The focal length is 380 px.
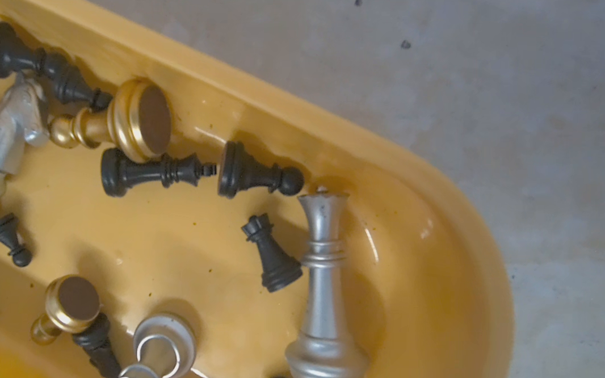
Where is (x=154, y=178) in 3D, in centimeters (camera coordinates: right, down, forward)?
(-6.0, -0.4, 14.6)

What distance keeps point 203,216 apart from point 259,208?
24 mm

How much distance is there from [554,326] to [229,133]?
0.14 metres

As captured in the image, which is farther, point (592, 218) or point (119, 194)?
point (592, 218)

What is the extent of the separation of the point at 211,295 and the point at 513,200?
0.404 feet

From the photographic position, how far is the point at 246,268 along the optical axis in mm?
165

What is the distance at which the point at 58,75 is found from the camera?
0.14 metres

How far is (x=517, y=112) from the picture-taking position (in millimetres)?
166

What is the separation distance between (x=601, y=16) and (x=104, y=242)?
203mm

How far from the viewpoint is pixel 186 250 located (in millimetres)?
163

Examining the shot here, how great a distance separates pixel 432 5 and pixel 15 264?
0.20 m

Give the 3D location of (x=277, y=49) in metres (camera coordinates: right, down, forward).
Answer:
(-0.012, -0.052, 0.159)

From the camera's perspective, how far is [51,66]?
0.14 meters

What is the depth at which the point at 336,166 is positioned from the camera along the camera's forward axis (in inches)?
6.02

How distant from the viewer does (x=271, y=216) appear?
0.16 metres

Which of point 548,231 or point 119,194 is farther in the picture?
point 548,231

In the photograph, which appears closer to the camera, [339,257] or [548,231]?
[339,257]

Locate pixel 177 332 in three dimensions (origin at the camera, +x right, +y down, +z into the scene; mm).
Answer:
(-54, 59, 156)

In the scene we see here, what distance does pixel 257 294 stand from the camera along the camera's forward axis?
0.17 metres

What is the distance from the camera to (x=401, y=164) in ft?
0.33

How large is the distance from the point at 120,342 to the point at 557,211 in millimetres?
187
